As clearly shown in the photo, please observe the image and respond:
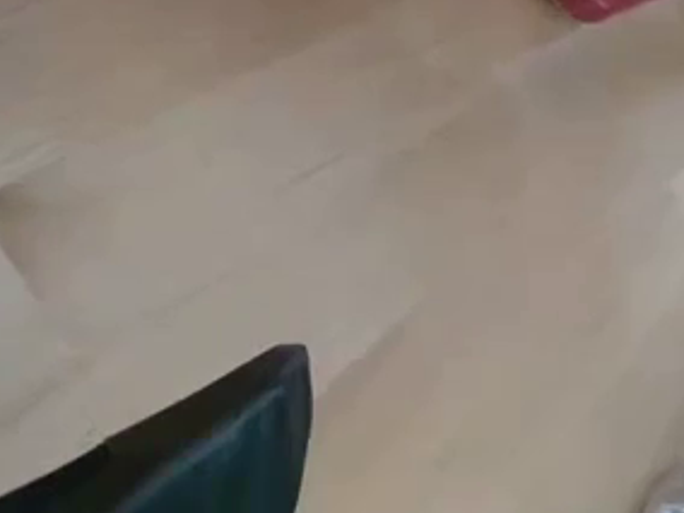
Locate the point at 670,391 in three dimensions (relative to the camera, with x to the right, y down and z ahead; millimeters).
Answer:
(161, 67, 367)

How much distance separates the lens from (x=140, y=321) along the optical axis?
0.217m

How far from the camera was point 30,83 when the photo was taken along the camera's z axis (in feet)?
0.685

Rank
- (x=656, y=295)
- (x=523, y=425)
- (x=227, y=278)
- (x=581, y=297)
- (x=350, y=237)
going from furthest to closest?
(x=656, y=295) → (x=581, y=297) → (x=523, y=425) → (x=350, y=237) → (x=227, y=278)

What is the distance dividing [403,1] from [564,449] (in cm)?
18.8

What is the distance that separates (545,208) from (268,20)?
0.141m

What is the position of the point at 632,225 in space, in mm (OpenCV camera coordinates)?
(141, -15, 366)

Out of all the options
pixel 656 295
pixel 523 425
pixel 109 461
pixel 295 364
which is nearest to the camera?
pixel 109 461

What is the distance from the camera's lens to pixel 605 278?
347 mm

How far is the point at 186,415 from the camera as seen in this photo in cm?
8.7

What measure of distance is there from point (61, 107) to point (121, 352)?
2.52 inches

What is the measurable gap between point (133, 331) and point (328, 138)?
89mm

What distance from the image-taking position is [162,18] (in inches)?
9.16

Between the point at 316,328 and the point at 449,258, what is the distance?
64 mm

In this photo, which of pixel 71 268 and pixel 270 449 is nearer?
pixel 270 449

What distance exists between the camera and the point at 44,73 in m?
0.211

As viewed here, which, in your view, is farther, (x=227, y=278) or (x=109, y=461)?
(x=227, y=278)

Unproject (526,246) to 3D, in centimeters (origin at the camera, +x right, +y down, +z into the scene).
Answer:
(7.5, -0.4, 31.5)

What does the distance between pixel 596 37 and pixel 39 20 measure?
0.257 metres

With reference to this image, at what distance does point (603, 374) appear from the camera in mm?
336

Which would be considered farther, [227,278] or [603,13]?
[603,13]

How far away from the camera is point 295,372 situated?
0.100 m

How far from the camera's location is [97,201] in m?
0.215
